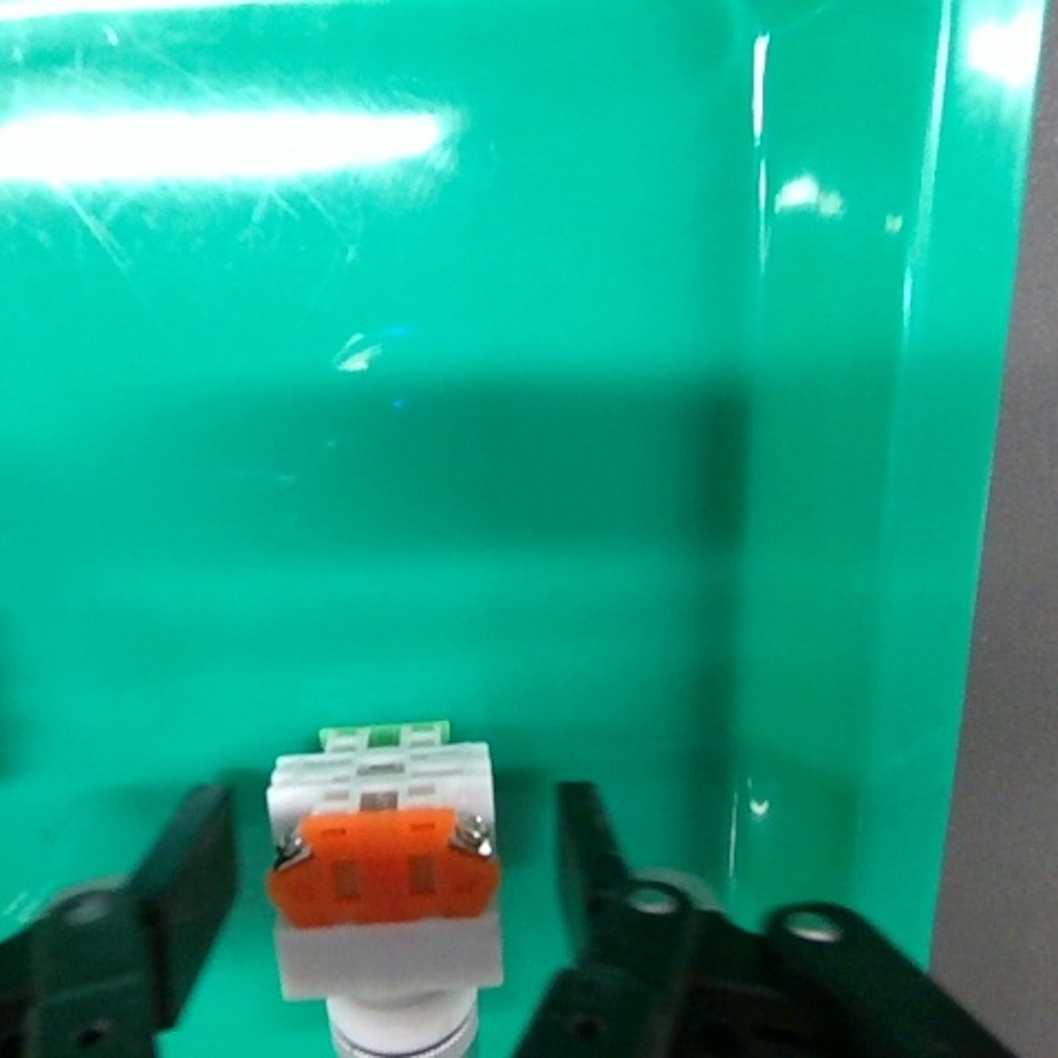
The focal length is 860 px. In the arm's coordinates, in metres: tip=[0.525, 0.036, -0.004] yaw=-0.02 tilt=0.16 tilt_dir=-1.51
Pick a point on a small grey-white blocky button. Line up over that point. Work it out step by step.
Small grey-white blocky button: at (382, 884)
Where the gripper would land: (396, 861)
Offset right in the image ≈ 0.000 m
Offset up in the image ≈ 0.015 m, ignoring height (the point only appears below the landing spot because of the viewpoint)
Image right, in the arm's axes = (cos(yaw), sin(yaw)) = (cos(-0.02), sin(-0.02)) = (1.000, -0.020)
Image up, in the arm's axes = (-sin(yaw), cos(yaw)) = (0.020, 1.000)
Move = offset right × image right + offset up × image up = 0.000 × (1.000, -0.020) + 0.015 × (0.020, 1.000) = (0.000, 0.015) m
Target = tip + move = (0.525, 0.036) + (0.000, 0.015) = (0.525, 0.051) m
Distance to move = √(0.000² + 0.015²) = 0.015 m
Lined up before moving (within 0.02 m)? 0.015 < 0.02, so yes
